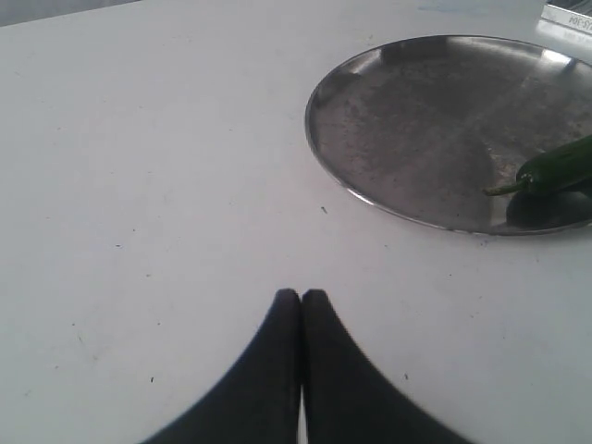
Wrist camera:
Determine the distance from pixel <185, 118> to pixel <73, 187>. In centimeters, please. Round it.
11
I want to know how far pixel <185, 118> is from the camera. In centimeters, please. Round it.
40
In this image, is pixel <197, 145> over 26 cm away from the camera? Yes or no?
yes
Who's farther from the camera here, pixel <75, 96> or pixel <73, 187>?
pixel <75, 96>
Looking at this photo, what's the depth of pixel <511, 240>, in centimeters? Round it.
27
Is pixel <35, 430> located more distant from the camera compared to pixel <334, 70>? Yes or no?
no
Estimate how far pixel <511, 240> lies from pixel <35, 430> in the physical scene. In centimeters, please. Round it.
27
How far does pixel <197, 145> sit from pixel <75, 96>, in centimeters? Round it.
17
